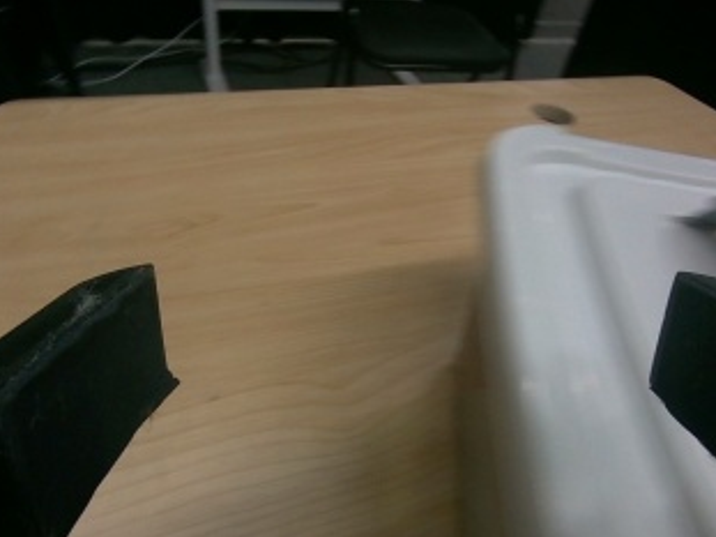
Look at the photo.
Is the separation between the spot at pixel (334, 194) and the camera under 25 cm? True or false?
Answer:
False.
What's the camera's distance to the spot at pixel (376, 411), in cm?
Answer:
~26.3 cm.
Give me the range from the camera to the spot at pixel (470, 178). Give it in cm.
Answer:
~43.7 cm.
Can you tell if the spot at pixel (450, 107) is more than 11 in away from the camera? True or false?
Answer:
True.
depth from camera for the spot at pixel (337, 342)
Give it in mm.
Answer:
~293 mm.
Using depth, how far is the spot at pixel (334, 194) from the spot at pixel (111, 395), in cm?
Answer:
~33.1 cm.
